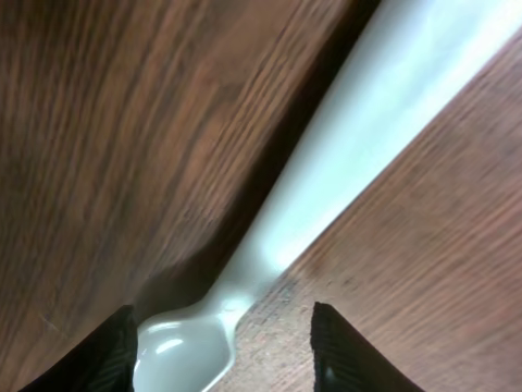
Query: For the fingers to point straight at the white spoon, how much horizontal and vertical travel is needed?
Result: 37 mm right; 70 mm up
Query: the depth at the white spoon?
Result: 60 mm
